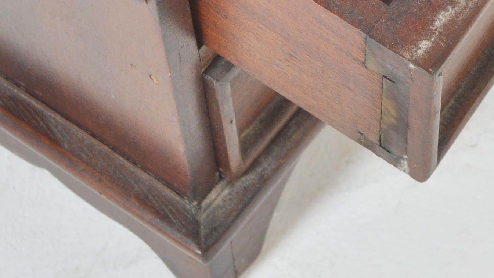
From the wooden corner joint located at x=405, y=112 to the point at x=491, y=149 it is 35 cm.
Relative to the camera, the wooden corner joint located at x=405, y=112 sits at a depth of 100 cm.
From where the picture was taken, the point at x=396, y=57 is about 96 cm away.
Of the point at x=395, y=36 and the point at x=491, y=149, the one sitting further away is the point at x=491, y=149.
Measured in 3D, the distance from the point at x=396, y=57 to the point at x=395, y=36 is 1 cm.
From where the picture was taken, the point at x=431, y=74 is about 95 cm away.
